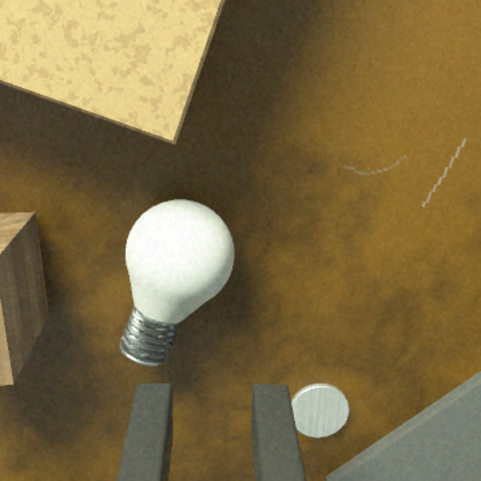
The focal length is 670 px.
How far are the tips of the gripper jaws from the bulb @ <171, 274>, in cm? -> ~3.5 centimetres.
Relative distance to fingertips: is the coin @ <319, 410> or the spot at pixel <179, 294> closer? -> The spot at pixel <179, 294>.
